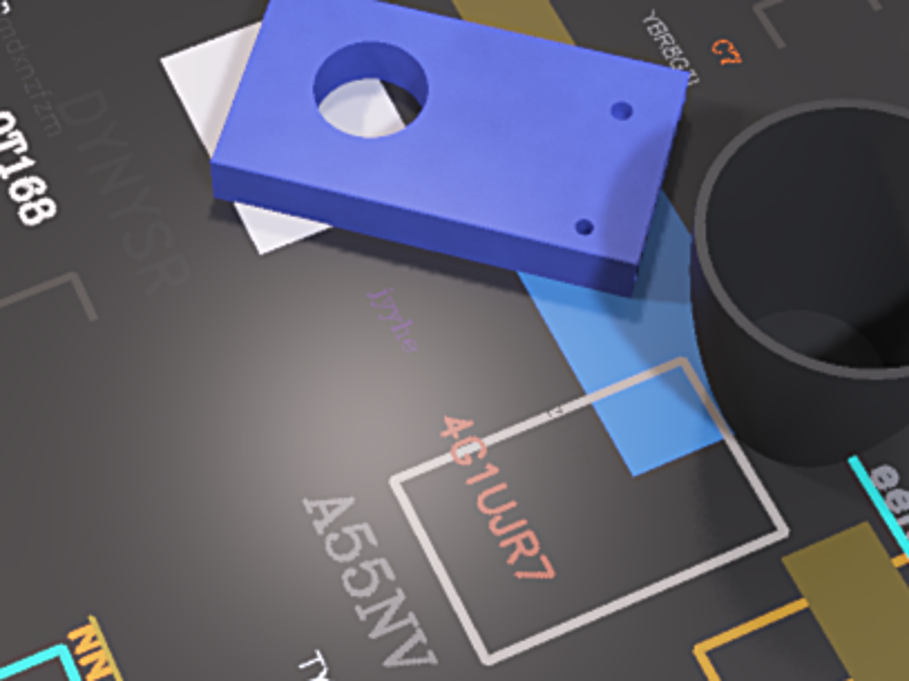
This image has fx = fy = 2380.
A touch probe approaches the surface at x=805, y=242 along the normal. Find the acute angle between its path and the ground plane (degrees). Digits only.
14
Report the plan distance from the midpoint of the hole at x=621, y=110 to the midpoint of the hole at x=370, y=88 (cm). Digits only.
8.6
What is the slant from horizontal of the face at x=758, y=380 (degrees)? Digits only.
84
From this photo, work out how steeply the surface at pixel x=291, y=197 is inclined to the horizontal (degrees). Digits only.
90
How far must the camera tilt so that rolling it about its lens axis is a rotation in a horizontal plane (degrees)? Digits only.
29
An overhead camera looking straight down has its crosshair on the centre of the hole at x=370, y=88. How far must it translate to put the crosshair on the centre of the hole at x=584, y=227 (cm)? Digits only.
9.0
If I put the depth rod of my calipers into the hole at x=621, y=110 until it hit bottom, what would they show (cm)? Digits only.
0.7
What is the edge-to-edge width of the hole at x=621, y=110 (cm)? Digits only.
0.8
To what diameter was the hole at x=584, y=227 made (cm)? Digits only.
0.6
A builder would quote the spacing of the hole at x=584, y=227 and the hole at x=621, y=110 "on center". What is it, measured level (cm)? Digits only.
4.9
